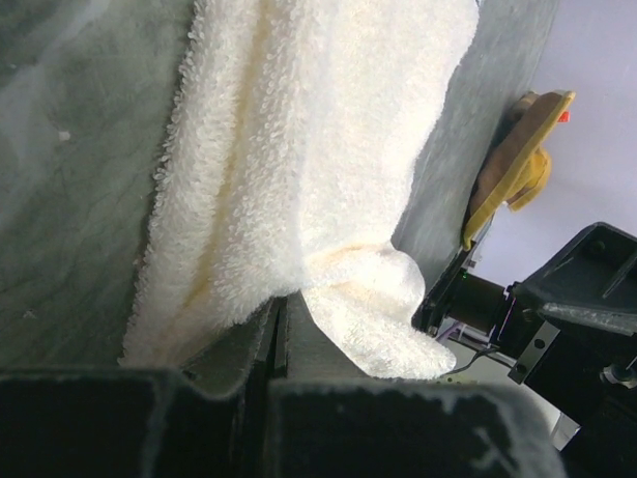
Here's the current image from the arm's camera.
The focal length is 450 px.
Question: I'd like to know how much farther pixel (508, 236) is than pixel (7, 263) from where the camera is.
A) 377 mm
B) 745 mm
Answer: B

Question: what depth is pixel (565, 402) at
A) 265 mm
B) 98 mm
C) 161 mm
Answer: A

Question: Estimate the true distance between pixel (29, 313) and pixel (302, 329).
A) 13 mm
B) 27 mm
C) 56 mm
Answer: C

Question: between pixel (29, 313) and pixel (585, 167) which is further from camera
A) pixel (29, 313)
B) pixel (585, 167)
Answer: B

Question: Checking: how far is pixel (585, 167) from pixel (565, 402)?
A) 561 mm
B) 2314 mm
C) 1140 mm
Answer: A

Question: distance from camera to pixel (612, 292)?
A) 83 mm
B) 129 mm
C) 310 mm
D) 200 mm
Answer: D

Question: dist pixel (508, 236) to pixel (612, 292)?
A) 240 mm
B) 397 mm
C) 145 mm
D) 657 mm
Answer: D

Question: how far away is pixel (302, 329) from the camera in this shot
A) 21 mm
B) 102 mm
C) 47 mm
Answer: B

